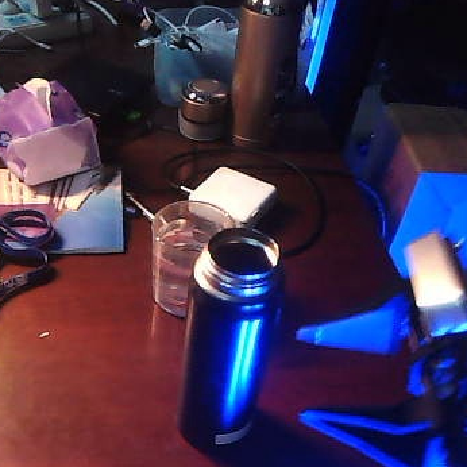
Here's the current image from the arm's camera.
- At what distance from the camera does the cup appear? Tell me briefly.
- Roughly 56.3 cm from the viewpoint.
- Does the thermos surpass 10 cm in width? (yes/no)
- No.
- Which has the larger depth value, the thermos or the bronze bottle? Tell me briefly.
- The bronze bottle is further away.
